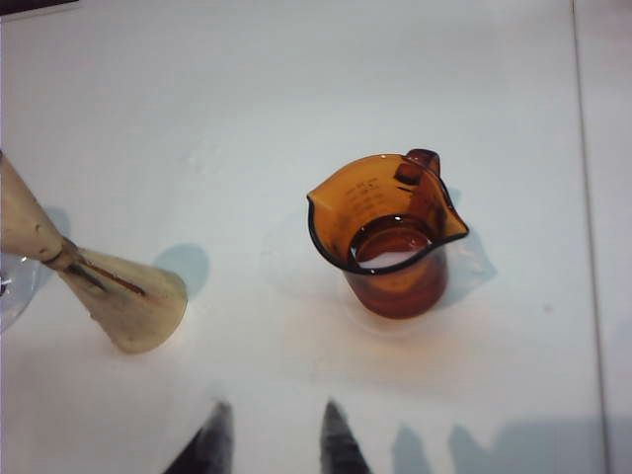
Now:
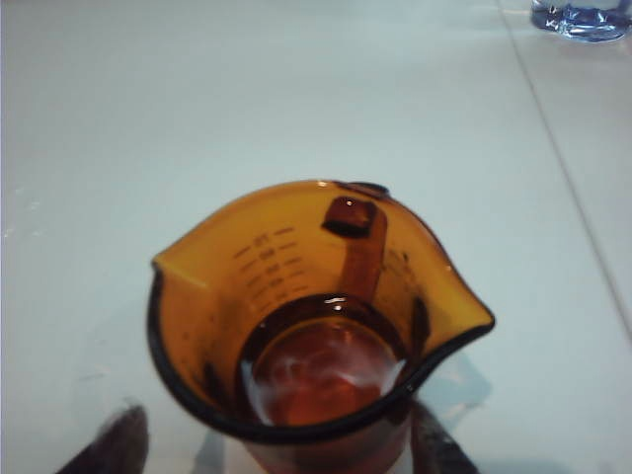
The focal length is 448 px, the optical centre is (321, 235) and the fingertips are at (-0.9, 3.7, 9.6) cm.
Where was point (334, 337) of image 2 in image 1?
[403, 238]
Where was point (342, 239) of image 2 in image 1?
[405, 185]
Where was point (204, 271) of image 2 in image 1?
[331, 201]
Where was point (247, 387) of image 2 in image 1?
[353, 262]
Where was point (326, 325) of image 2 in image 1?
[399, 233]
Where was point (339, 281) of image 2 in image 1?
[405, 207]
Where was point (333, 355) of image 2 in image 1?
[401, 246]
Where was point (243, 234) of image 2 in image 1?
[351, 182]
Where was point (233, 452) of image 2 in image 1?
[345, 295]
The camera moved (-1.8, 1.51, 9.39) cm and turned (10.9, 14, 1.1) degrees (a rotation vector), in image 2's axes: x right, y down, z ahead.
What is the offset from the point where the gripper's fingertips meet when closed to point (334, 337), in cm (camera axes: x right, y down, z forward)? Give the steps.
In image 1: (403, 238)
Lens distortion: small
With the camera's turn undone = (403, 238) rotated by (-10.9, -14, -1.1) degrees = (294, 324)
Shift in x = 294 - 334 = -40 px
Pixels from centre = 294 - 321 = -27 px
Depth = (focal length · move right - pixels from centre · move ahead) / shift = (448 · (-1.8) - (-27) · 9.39) / (-40) = (-806.4 - (-253.53)) / (-40) = -552.87 / (-40) = 13.8 cm
Right of the camera = (x - centre x) · depth / focal length = (334 - 321) · 13.8 / 448 = 0.4 cm
Down from the camera = (y - centre y) · depth / focal length = (337 - 235) · 13.8 / 448 = 3.1 cm
From the fingertips = (right, down, depth) - fingertips = (0.4, 3.1, 13.8) - (-0.9, 3.7, 9.6) = (1.3, -0.6, 4.2) cm
If I closed now, would that point be between the fingertips? no
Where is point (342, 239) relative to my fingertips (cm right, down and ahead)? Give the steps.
In image 1: (405, 185)
Lens distortion: small
With the camera's turn undone = (405, 185) rotated by (-10.9, -14, -1.1) degrees = (294, 271)
Shift in x = 294 - 342 = -48 px
Pixels from centre = 294 - 321 = -27 px
Depth = (focal length · move right - pixels from centre · move ahead) / shift = (448 · (-1.8) - (-27) · 9.39) / (-48) = (-806.4 - (-253.53)) / (-48) = -552.87 / (-48) = 11.5 cm
Right of the camera = (x - centre x) · depth / focal length = (342 - 321) · 11.5 / 448 = 0.5 cm
Down from the camera = (y - centre y) · depth / focal length = (239 - 235) · 11.5 / 448 = 0.1 cm
From the fingertips = (right, down, depth) - fingertips = (0.5, 0.1, 11.5) - (-0.9, 3.7, 9.6) = (1.4, -3.6, 1.9) cm
If I closed now, would that point be between the fingertips? no
